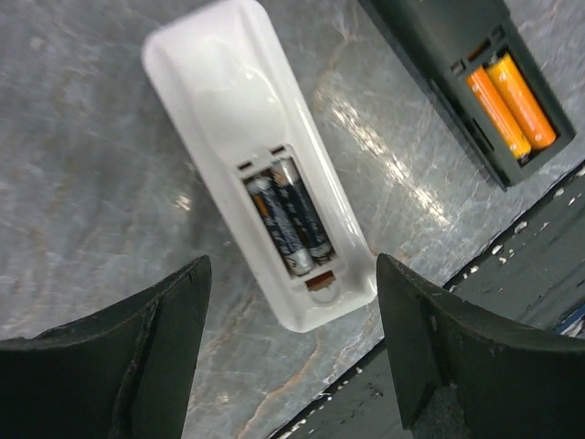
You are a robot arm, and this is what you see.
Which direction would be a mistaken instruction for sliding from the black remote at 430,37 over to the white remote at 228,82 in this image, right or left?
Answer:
Right
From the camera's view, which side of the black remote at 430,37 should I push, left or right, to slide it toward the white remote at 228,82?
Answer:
Right
